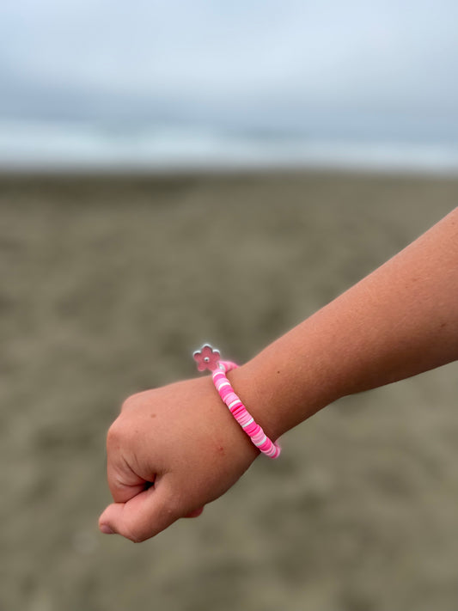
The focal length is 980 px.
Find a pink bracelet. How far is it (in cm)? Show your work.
Pixel: (233, 399)
Endpoints: (201, 348), (272, 457)
Apparent size = √((272 - 201)² + (457 - 348)²) = 130 px
Real size ≈ 7.2 cm
Distance from the camera = focal length · real size / apparent size = 980 · 7.2 / 130 = 54.3 cm
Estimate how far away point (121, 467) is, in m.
0.563
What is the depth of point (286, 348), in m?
0.544
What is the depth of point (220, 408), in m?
0.545
